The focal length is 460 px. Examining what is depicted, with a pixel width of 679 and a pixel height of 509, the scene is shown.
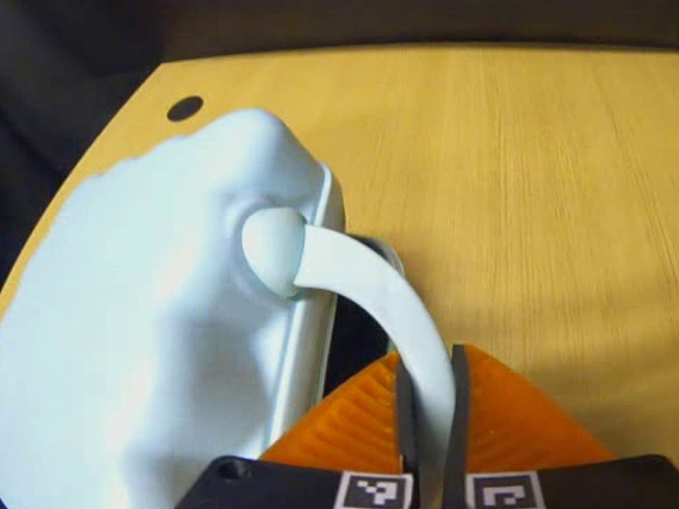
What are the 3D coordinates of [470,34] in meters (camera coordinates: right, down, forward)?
(0.168, -0.335, 0.516)

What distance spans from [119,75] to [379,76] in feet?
1.65

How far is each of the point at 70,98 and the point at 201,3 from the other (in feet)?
1.27

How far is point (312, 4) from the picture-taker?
52.5 cm

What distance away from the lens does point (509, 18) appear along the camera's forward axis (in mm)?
471

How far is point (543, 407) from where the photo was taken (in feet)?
0.34

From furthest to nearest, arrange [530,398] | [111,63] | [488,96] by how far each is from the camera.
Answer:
[111,63], [488,96], [530,398]

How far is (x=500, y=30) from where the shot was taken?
49.4 centimetres

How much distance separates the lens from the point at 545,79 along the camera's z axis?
1.539 feet

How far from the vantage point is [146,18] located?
0.58 meters

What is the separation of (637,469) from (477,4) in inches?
23.17

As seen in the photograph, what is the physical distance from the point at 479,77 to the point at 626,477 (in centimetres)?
54.2

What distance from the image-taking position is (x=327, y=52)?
1.939 ft

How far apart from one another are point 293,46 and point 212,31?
0.14m

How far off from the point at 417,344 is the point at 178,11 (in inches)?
26.35

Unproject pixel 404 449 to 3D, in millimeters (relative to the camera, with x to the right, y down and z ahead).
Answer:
(12, 53, 96)

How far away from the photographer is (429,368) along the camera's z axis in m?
0.13

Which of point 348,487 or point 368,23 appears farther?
point 368,23

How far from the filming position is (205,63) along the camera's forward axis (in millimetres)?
650

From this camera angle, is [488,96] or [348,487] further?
[488,96]

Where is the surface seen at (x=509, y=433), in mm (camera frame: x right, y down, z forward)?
(37, 51, 96)

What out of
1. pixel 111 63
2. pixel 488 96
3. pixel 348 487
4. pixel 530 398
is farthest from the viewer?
pixel 111 63

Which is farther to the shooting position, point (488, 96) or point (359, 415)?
point (488, 96)
